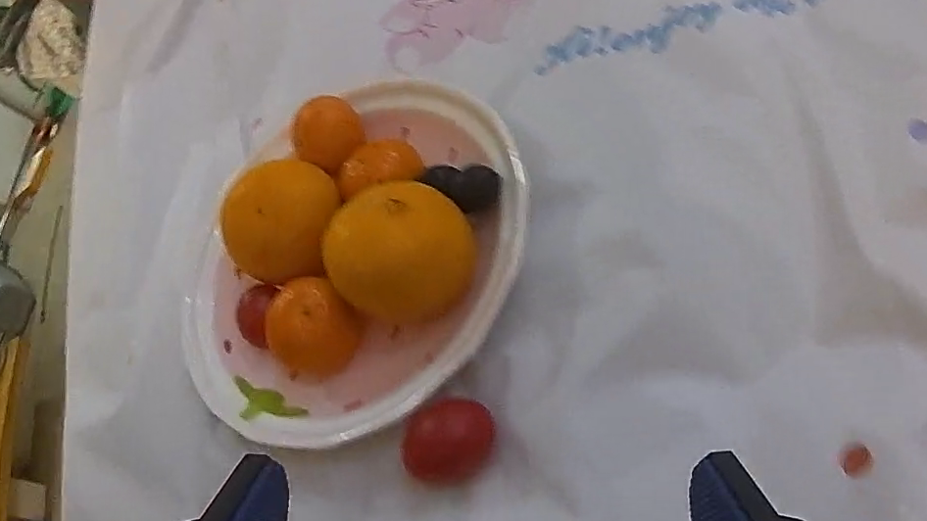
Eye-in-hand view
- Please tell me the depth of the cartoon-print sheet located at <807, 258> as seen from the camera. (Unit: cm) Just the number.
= 19.8
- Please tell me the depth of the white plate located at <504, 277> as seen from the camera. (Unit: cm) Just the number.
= 23.4
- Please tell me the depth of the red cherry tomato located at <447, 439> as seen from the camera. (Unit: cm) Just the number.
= 22.0
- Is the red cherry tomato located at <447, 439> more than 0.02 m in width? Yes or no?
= yes
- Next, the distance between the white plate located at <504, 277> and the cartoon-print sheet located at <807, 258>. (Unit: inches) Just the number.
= 4.6
